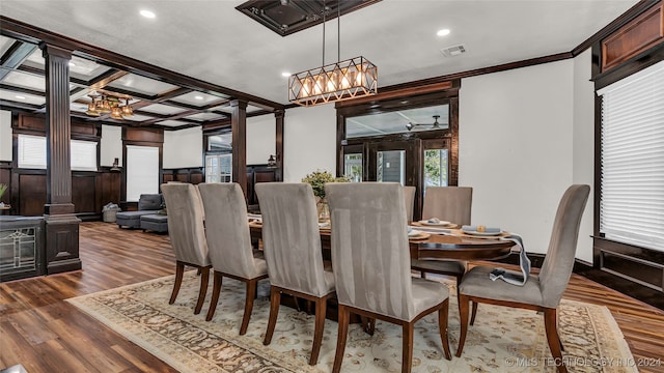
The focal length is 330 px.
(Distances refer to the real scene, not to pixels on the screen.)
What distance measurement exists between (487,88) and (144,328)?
4954mm

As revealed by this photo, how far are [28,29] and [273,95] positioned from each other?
351 centimetres

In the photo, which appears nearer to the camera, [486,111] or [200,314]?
[200,314]

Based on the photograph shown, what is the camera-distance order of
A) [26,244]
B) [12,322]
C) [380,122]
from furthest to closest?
[380,122]
[26,244]
[12,322]

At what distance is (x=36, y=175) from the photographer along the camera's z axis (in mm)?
7660

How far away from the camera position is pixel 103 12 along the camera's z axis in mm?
3193

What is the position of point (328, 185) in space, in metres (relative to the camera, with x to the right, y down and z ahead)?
(-0.02, 0.00, 1.74)

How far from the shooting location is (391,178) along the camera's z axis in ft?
18.5

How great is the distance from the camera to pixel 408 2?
299cm

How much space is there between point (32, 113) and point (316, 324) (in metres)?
9.21

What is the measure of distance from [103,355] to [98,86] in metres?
5.18

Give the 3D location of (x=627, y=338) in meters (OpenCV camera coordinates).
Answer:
(2.02, 1.04, 2.23)

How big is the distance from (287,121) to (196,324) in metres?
5.26

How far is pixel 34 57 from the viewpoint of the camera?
4.61 m

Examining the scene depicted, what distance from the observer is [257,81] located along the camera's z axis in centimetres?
537

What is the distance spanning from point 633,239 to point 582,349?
181cm

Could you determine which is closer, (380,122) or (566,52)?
(566,52)

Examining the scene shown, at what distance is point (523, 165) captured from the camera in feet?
14.6

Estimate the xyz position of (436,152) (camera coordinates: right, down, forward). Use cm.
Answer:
(166, -54, 521)

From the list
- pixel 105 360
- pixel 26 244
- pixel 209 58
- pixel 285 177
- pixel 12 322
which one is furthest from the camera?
pixel 285 177

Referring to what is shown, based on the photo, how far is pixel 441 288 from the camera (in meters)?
1.90

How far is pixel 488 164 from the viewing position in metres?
4.73
